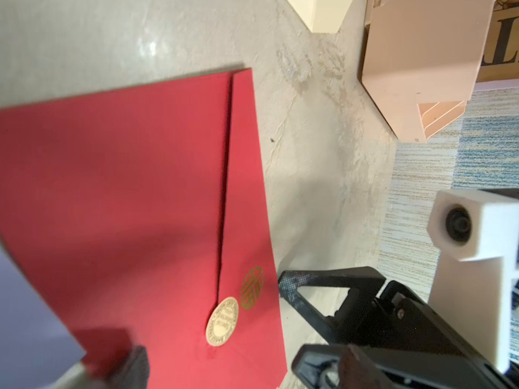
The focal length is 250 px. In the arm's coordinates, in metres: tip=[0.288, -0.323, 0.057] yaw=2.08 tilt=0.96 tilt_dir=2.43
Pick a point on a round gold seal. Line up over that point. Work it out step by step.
Round gold seal: pixel (222, 327)
Spot straight below the gripper: (185, 323)
Offset right in the image ~ 0.025 m
Offset up in the image ~ -0.015 m
Image right, in the arm's axes = (cos(yaw), sin(yaw)) = (cos(2.08), sin(2.08)) = (-0.487, 0.873)
Image up, in the arm's axes = (-sin(yaw), cos(yaw)) = (-0.873, -0.487)
Move = offset right * image right + offset up * image up = 0.025 * (-0.487, 0.873) + (-0.015) * (-0.873, -0.487) = (0.001, 0.029) m
Goal = tip + move = (0.288, -0.323) + (0.001, 0.029) = (0.289, -0.294) m
Distance to move = sqrt(0.001**2 + 0.029**2) = 0.029 m
Already lined up (within 0.02 m)? 0.029 >= 0.02, so no
